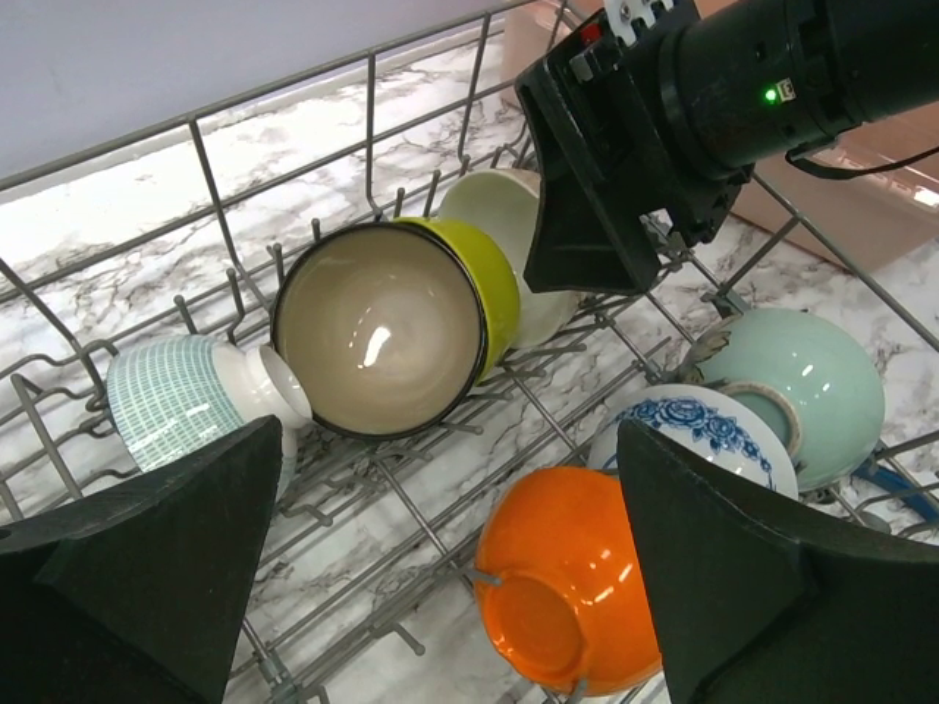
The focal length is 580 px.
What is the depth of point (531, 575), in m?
0.256
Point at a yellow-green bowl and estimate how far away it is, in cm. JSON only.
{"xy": [480, 255], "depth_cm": 32.4}
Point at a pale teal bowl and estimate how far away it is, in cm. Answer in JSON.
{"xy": [790, 365], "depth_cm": 32.3}
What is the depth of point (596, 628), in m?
0.247
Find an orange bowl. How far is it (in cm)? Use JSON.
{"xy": [565, 607], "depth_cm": 25.0}
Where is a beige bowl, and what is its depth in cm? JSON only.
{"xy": [379, 323], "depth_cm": 35.5}
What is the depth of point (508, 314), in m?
0.333
